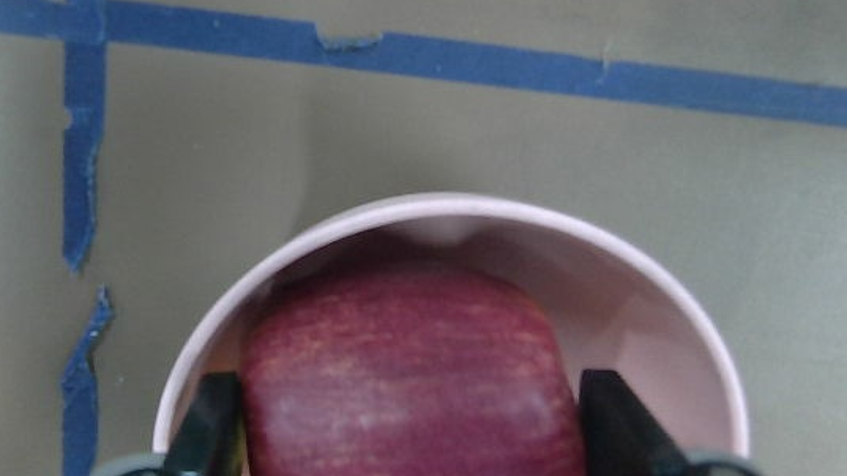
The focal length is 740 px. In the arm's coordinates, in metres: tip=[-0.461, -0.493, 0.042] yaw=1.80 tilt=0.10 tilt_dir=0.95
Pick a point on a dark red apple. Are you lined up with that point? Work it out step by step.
Dark red apple: at (417, 453)
Spot straight below the gripper: (408, 407)
Offset right in the picture ≈ -0.002 m
Offset up in the picture ≈ 0.006 m, after correcting for the viewing angle (in raw pixels, the point is below the landing spot)
Picture right, in the arm's axes = (cos(yaw), sin(yaw)) = (cos(1.80), sin(1.80)) = (-0.227, 0.974)
Picture up, in the arm's axes = (-sin(yaw), cos(yaw)) = (-0.974, -0.227)
Move = offset right · picture right + offset up · picture up = -0.002 · (-0.227, 0.974) + 0.006 · (-0.974, -0.227) = (-0.005, -0.003) m
Target = tip + move = (-0.461, -0.493) + (-0.005, -0.003) = (-0.466, -0.496) m
Distance to move = √((-0.005)² + (-0.003)²) = 0.006 m
Lined up (within 0.02 m)? 0.006 < 0.02, so yes
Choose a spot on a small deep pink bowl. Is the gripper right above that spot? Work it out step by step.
Small deep pink bowl: at (620, 311)
Spot straight below the gripper: (408, 407)
Offset right in the picture ≈ 0.058 m
Offset up in the picture ≈ 0.007 m
Picture right, in the arm's axes = (cos(yaw), sin(yaw)) = (cos(1.80), sin(1.80)) = (-0.227, 0.974)
Picture up, in the arm's axes = (-sin(yaw), cos(yaw)) = (-0.974, -0.227)
Move = offset right · picture right + offset up · picture up = 0.058 · (-0.227, 0.974) + 0.007 · (-0.974, -0.227) = (-0.020, 0.055) m
Target = tip + move = (-0.461, -0.493) + (-0.020, 0.055) = (-0.481, -0.438) m
Distance to move = √((-0.020)² + 0.055²) = 0.059 m
Lined up (within 0.02 m)? 0.059 ≥ 0.02, so no
